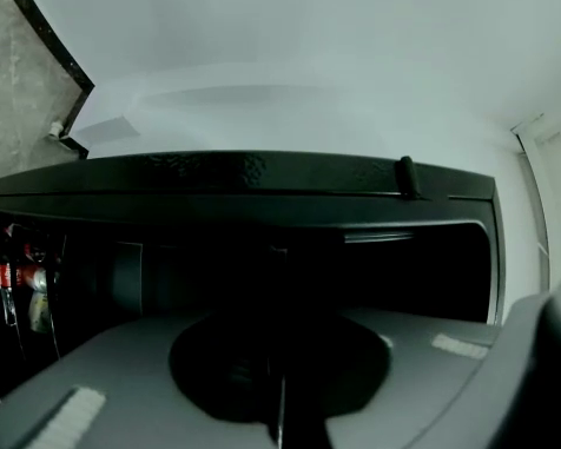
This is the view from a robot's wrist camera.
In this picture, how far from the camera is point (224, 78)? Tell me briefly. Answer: Looks like 48.3 cm.
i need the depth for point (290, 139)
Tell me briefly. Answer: Close to 51.2 cm.
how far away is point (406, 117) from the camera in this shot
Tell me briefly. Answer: Around 54.1 cm.
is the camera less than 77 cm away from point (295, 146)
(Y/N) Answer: Y.
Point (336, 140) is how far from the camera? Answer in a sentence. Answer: It's about 52.0 cm away.
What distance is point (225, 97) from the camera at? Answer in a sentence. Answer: It's about 50.2 cm away.
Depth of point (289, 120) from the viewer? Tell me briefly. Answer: Approximately 51.5 cm.
